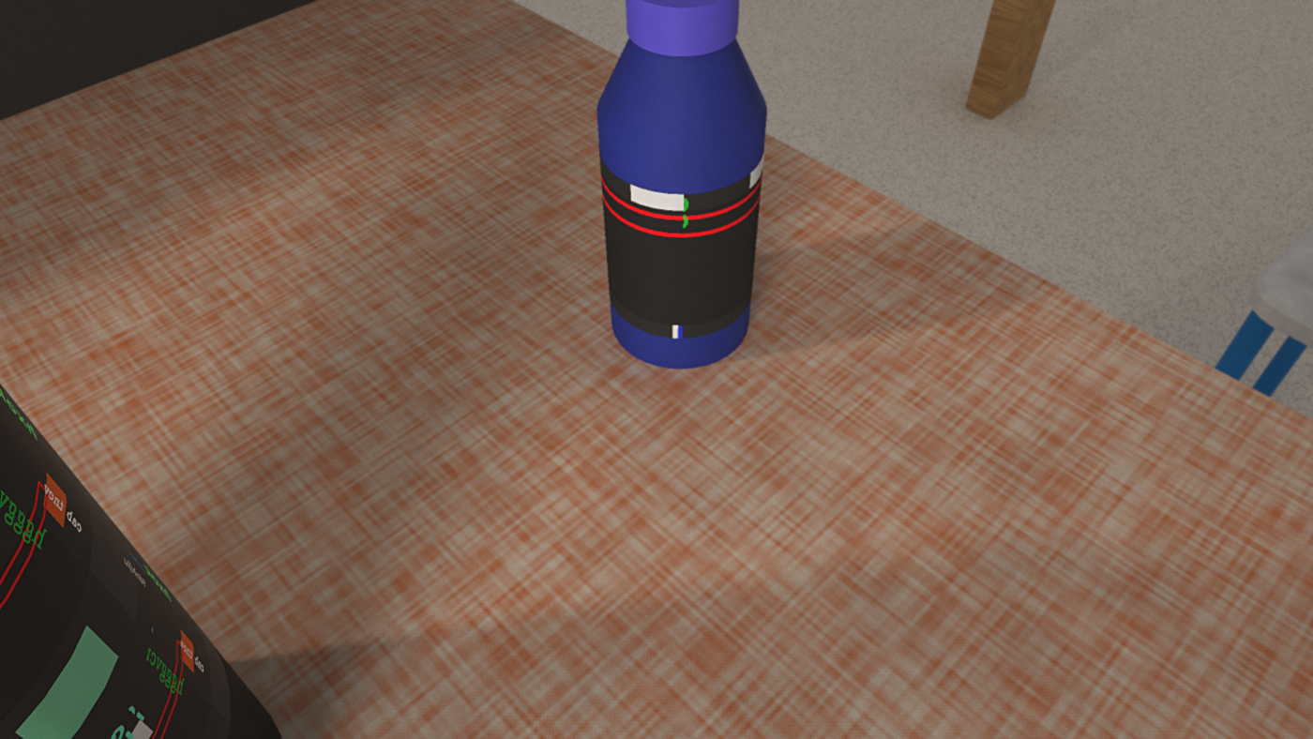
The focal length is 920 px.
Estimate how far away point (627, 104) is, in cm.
24.9
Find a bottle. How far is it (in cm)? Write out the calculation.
Pixel: (681, 182)
Edge pixels: (601, 184), (761, 184)
Size in the image = 761 - 601 = 160 px
Physical size ≈ 4.7 cm
Distance from the camera = focal length · physical size / size in the image = 920 · 4.7 / 160 = 27.0 cm
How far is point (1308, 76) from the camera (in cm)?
208.6
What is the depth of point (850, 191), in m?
0.376
